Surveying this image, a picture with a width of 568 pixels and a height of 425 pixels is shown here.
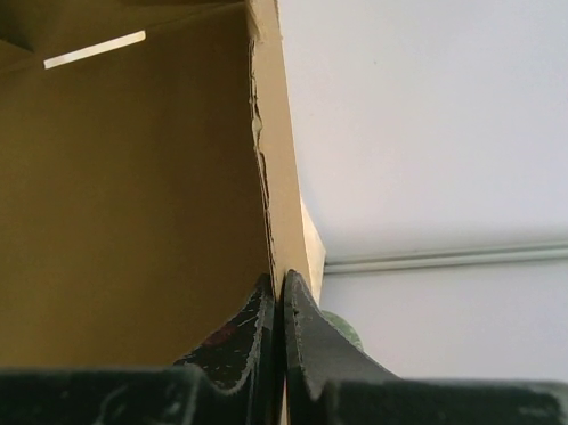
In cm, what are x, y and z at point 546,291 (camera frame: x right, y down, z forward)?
(44.2, 13.2, 73.6)

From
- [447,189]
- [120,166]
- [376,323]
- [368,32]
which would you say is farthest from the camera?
[376,323]

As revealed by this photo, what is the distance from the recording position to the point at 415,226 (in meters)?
0.795

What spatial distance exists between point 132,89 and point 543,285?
2.499 ft

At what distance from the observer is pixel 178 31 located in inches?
8.18

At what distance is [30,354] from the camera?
0.222 meters

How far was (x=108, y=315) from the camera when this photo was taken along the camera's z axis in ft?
0.693

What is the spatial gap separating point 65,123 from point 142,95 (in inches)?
1.72

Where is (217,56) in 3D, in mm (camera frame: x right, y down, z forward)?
(-30, -70, 200)

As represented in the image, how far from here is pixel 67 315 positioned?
0.714ft

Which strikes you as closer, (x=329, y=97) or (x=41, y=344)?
(x=41, y=344)

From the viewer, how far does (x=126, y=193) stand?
213mm

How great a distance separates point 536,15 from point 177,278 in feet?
1.674

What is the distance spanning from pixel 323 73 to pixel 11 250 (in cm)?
46.6

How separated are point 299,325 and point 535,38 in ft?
1.832

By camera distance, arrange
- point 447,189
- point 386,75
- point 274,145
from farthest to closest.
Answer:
point 447,189 > point 386,75 > point 274,145

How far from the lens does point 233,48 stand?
0.648ft

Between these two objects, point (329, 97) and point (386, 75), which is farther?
point (329, 97)

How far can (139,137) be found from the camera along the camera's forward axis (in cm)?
21.2

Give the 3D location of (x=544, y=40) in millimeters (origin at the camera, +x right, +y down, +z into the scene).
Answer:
(304, -201, 515)

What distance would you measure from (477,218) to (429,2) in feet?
1.268

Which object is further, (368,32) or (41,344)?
(368,32)

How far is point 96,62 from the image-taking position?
22.0 cm
